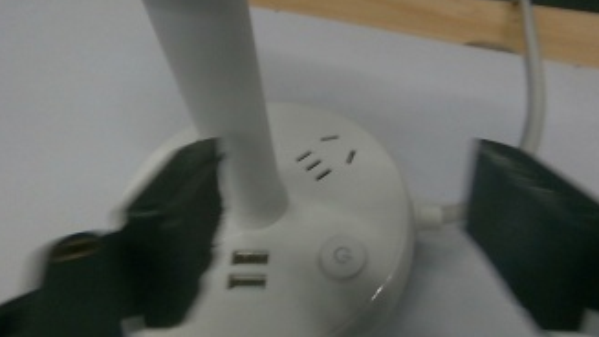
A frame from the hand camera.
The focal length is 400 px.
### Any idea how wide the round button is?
0.015 metres

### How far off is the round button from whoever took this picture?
0.137 metres

